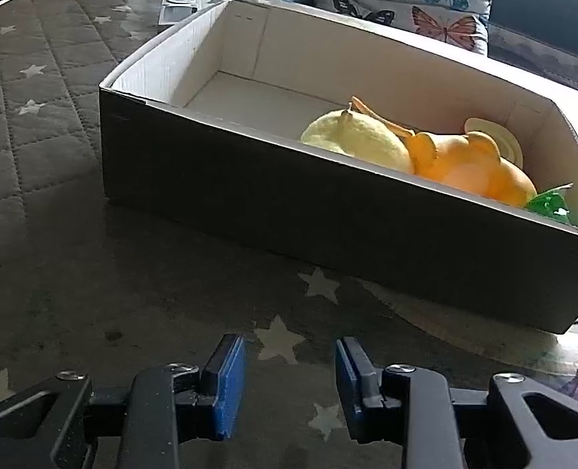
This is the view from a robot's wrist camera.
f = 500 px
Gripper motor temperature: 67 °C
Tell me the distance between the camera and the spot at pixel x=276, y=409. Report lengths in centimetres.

Depth: 19.5cm.

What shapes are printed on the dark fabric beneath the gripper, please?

Light-coloured stars

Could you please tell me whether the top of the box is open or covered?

The top of the box is open.

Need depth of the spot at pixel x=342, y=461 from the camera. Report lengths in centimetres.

Depth: 18.2cm.

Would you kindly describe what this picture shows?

A two-fingered gripper is over dark, star-patterned fabric, facing a box with a dark outside and pale inside that holds a few yellow, orange and green items.

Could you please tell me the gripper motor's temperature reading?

67 °C

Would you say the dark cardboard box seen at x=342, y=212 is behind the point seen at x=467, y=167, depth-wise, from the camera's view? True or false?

False.

